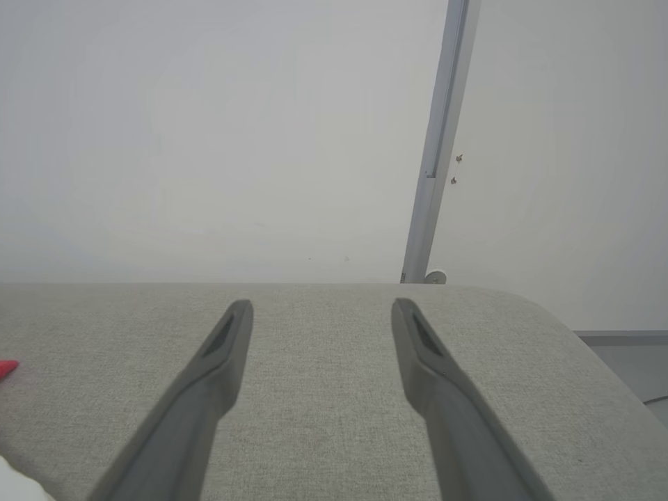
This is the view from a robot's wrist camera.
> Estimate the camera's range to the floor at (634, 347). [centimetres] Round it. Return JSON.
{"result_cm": 88}
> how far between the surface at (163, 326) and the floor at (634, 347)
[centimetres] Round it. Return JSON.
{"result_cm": 108}
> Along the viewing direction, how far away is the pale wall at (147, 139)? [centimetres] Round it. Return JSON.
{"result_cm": 48}
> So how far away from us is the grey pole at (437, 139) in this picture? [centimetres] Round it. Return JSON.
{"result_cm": 59}
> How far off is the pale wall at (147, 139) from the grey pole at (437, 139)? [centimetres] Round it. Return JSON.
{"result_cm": 46}
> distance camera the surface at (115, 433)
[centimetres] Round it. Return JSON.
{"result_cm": 23}
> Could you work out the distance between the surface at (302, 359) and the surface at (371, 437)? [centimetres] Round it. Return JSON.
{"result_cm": 9}
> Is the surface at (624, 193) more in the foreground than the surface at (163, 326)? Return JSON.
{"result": false}
